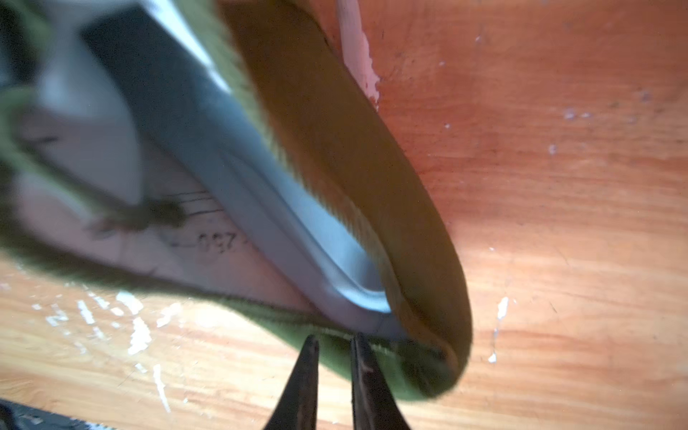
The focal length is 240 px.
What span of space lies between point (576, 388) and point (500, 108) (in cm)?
16.1

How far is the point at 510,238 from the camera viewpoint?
126mm

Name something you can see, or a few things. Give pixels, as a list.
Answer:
- insole (237, 178)

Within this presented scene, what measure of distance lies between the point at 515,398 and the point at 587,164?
0.14m

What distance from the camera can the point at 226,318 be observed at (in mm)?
173

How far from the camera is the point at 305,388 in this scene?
6.8 centimetres

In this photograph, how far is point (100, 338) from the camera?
0.661ft

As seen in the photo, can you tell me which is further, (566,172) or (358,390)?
(566,172)

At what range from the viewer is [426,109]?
0.381 feet

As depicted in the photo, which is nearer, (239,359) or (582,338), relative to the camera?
(582,338)

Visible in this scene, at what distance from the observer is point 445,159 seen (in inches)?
4.75

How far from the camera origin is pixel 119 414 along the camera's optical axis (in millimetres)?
226

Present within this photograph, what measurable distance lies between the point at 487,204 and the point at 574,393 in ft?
0.41

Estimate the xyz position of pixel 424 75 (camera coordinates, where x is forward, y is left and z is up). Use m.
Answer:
(0.112, -0.041, 0.058)

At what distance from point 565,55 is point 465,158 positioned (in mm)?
53

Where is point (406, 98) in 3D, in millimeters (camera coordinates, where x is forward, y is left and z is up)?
(116, -34, 50)

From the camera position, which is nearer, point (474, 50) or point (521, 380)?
point (474, 50)

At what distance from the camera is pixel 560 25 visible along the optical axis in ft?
0.33
